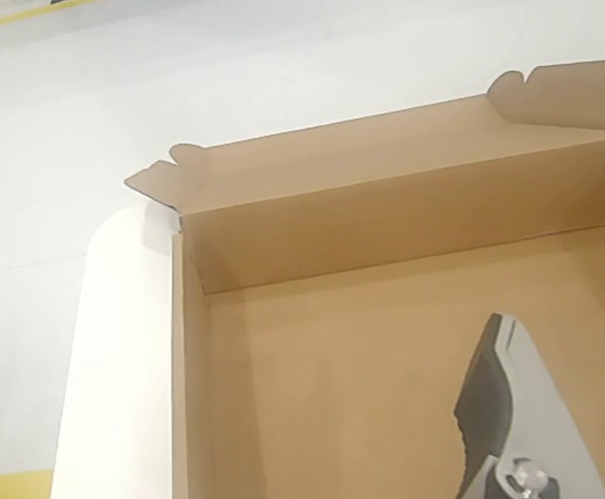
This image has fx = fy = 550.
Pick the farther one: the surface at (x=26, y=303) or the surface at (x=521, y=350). My answer is the surface at (x=26, y=303).
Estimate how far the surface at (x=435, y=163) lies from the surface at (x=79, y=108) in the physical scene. Best guess: 1.99 m.
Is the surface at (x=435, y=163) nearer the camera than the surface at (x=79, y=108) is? yes
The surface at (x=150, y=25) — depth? 2.49 m from the camera.
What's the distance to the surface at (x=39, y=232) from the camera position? I'd say 1.59 m.
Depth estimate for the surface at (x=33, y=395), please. 1.18 m from the camera.
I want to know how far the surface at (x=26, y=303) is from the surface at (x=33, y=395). ~0.31 m
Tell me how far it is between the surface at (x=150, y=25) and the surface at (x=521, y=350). My estimate is 2.70 m.
